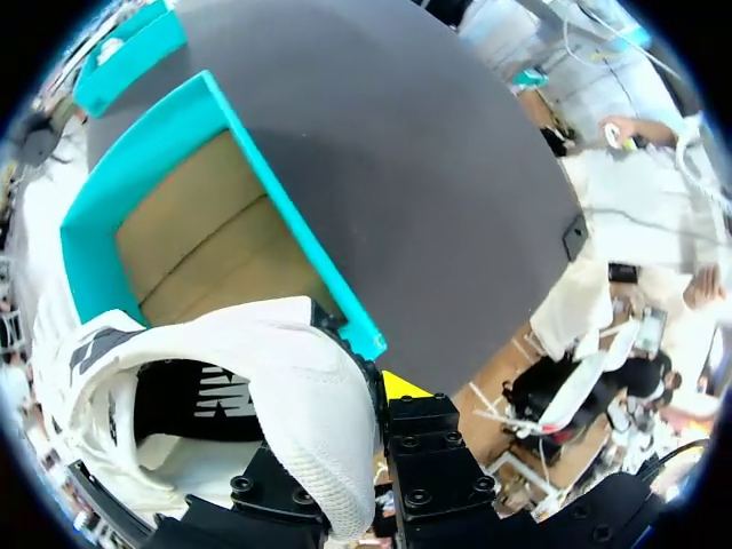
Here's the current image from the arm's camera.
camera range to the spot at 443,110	0.357 m.
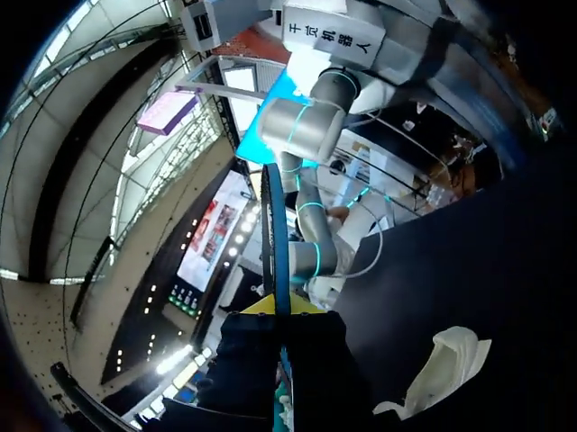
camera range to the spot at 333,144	0.366 m.
